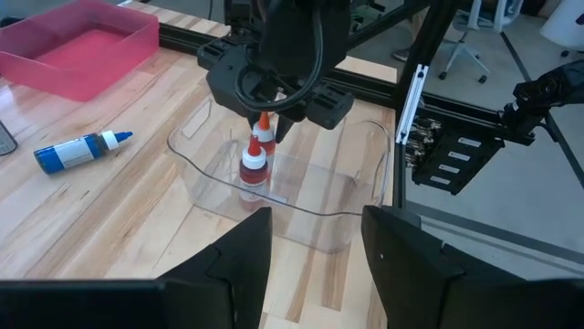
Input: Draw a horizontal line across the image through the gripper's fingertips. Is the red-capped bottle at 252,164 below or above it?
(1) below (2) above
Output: (2)
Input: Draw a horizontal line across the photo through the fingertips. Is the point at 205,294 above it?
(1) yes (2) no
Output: (2)
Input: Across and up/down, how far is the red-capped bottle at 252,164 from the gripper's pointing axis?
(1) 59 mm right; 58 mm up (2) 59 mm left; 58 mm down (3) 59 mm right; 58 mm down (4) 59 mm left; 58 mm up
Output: (2)
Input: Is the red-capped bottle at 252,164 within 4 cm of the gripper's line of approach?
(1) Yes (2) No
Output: (2)
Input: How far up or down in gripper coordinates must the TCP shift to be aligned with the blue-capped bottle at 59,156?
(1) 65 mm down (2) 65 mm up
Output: (1)
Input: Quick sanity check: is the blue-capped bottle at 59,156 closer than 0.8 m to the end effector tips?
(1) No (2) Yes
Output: (2)
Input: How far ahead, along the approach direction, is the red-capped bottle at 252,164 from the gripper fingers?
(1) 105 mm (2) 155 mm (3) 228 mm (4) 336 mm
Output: (3)
